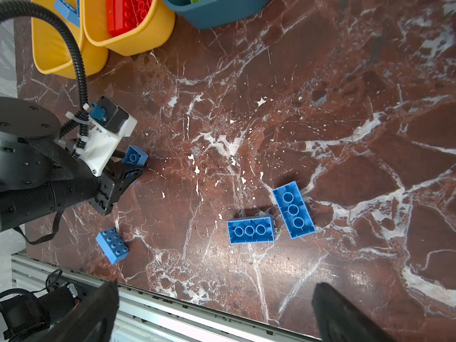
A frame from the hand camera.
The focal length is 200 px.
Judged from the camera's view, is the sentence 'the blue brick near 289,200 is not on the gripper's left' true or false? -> true
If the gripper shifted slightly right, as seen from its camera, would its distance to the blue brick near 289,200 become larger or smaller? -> smaller
